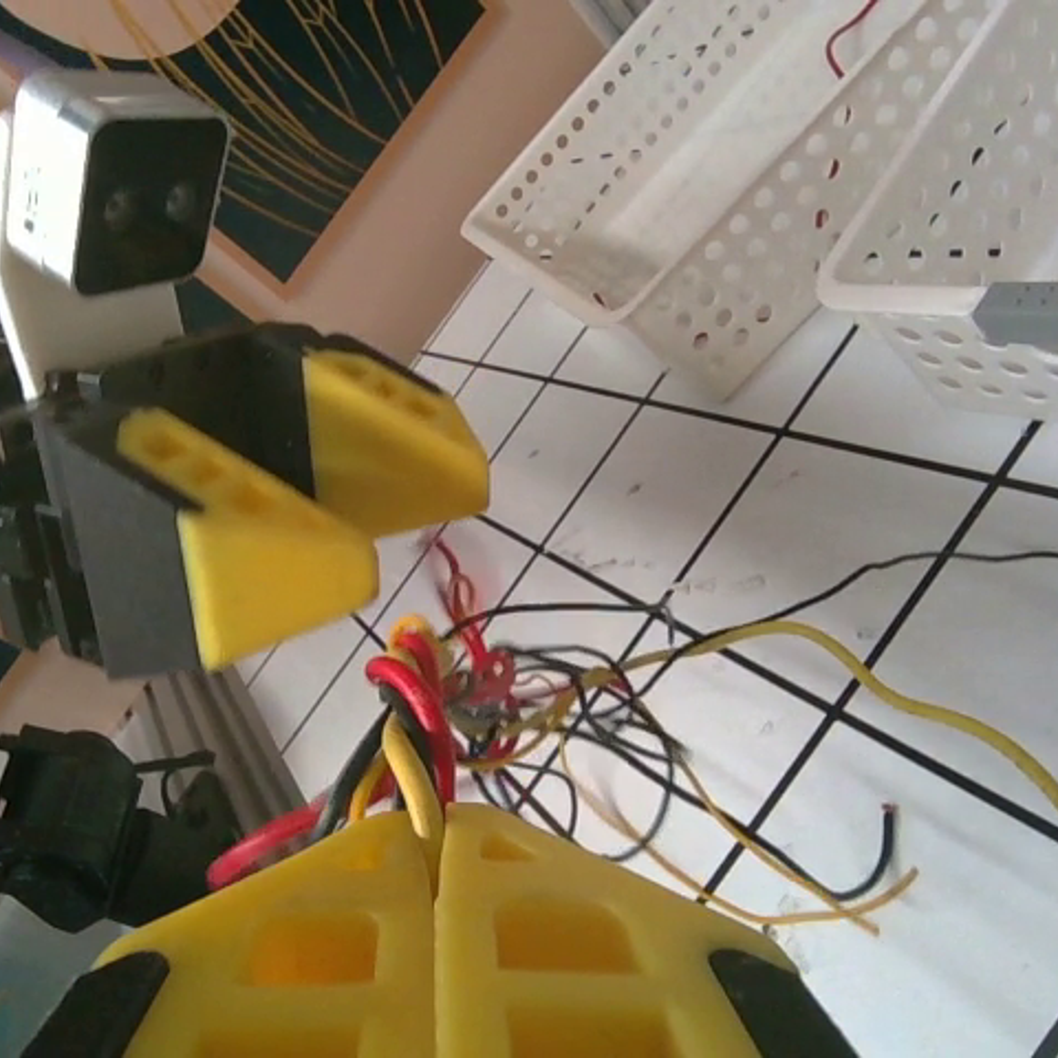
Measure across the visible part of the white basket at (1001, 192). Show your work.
True span ≈ 12.4 cm
Edge pixels: (970, 49), (970, 406)
Span in pixels = 406 − 49 = 357 px
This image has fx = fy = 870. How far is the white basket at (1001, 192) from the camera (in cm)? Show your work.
Depth = focal length × true span ÷ span in pixels = 870 × 12.4 ÷ 357 = 30.2 cm
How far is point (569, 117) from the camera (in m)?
0.573
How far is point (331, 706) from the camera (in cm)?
55.1
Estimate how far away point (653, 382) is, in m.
0.481
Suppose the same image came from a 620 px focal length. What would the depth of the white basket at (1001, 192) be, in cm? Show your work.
Depth = focal length × true span ÷ span in pixels = 620 × 12.4 ÷ 357 = 21.5 cm
